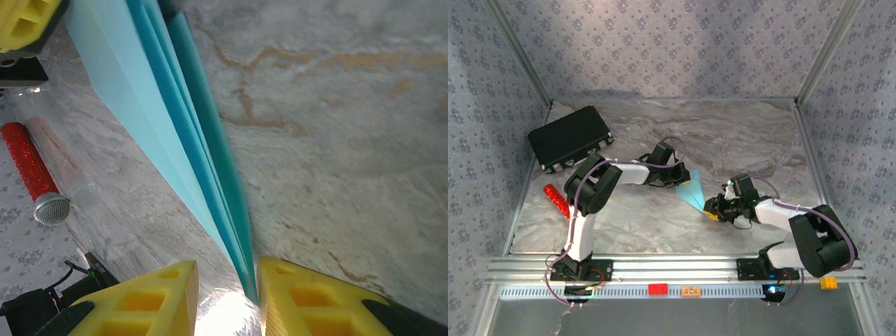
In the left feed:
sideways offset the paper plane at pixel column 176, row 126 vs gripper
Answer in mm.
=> left by 18 millimeters
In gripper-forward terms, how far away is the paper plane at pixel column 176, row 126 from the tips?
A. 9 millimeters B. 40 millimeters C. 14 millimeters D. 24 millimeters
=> D.
